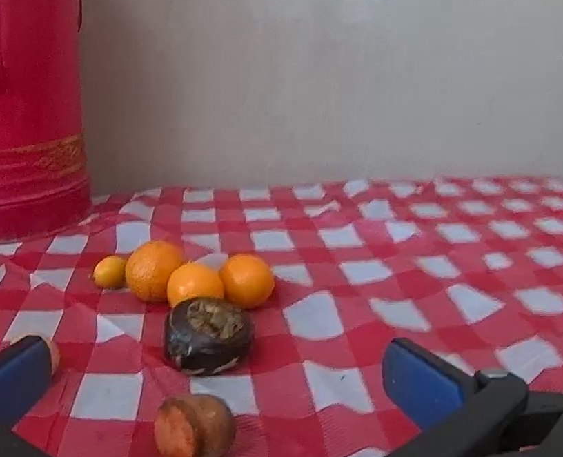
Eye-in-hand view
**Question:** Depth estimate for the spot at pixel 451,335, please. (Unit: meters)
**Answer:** 0.275 meters.

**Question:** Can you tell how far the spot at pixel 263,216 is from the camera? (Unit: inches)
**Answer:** 17.8 inches.

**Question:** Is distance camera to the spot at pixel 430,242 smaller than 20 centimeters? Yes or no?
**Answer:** No.

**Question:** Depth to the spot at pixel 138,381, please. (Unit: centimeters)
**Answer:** 22.9 centimeters.

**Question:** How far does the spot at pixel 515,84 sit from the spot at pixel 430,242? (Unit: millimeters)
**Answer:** 311 millimeters.

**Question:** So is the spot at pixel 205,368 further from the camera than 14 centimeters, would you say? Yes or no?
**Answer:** Yes.

